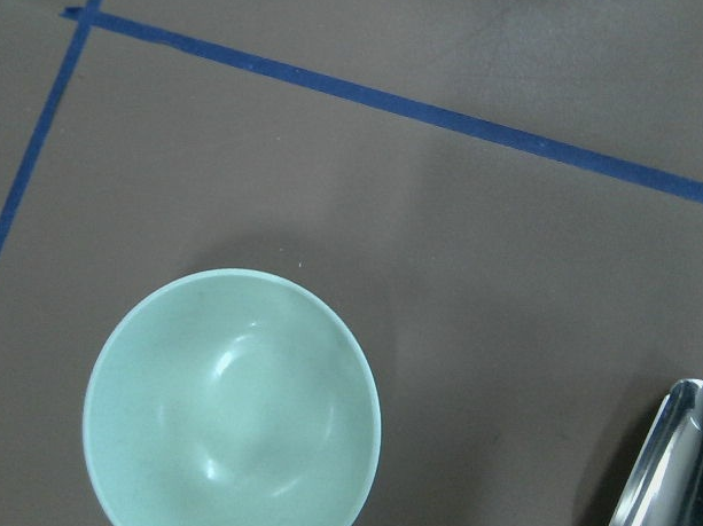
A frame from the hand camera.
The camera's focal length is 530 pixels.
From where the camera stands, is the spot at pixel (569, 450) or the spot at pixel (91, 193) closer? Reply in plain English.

Weighing the spot at pixel (569, 450) against the spot at pixel (91, 193) for camera distance, the nearer is the spot at pixel (569, 450).

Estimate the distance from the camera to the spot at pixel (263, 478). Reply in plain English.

The depth of the spot at pixel (263, 478) is 27.8 centimetres.

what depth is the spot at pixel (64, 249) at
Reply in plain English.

The spot at pixel (64, 249) sits 31.1 centimetres from the camera.

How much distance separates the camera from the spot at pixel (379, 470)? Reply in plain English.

The estimated depth of the spot at pixel (379, 470) from the camera is 27.7 centimetres.

